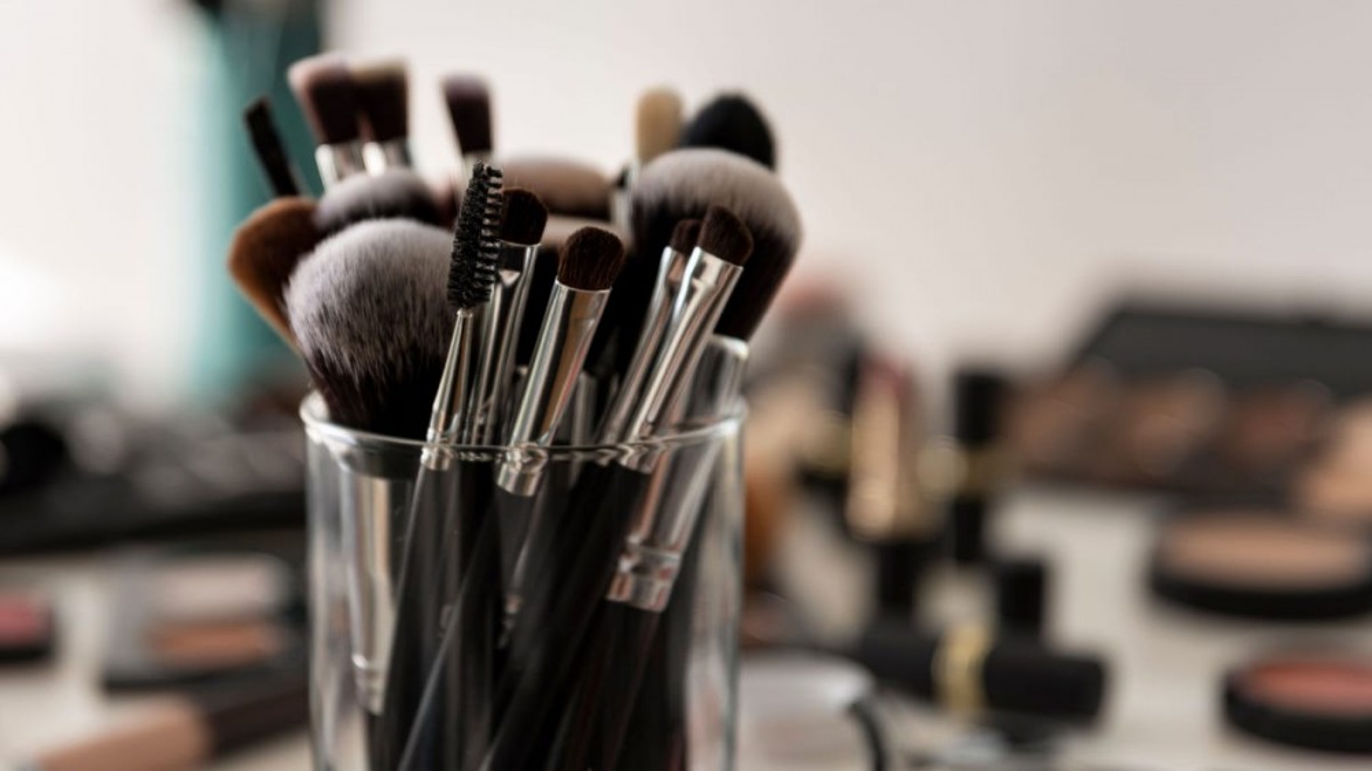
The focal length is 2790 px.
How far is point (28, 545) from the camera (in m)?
0.879
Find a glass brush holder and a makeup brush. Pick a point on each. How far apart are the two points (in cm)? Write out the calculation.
Glass brush holder: at (527, 598), depth: about 52.1 cm
Makeup brush: at (505, 309), depth: about 51.1 cm
Difference in the image plane: about 5.4 cm
Depth difference = 52.1 - 51.1 = 1.0 cm
Distance = sqrt(difference in the image plane^2 + depth difference^2) = sqrt(5.4^2 + 1.0^2) = 5.5 cm
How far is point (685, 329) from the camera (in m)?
0.515
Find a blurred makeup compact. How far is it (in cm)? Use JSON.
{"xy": [202, 618], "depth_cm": 80.5}
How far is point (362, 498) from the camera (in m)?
0.532
